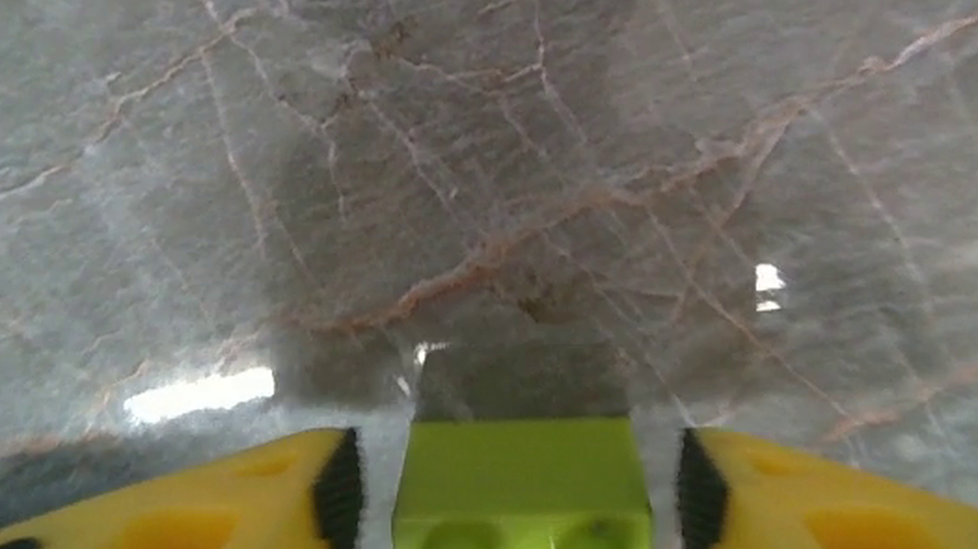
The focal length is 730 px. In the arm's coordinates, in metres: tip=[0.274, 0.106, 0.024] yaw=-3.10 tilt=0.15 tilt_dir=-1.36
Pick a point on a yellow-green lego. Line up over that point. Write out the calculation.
Yellow-green lego: pixel (520, 514)
Where the gripper would land: (520, 461)
Error right in the picture: about 0.000 m
Error up in the picture: about -0.002 m
Picture right, in the arm's axes = (cos(yaw), sin(yaw)) = (cos(-3.10), sin(-3.10)) = (-0.999, -0.042)
Picture up, in the arm's axes = (-sin(yaw), cos(yaw)) = (0.042, -0.999)
Move = error right * picture right + error up * picture up = 0.000 * (-0.999, -0.042) + (-0.002) * (0.042, -0.999) = (0.000, 0.002) m
Target = tip + move = (0.274, 0.106) + (0.000, 0.002) = (0.274, 0.108) m
Length of the move = sqrt(0.000^2 + 0.002^2) = 0.002 m
Lined up before the move (within 0.02 m)? 0.002 < 0.02, so yes
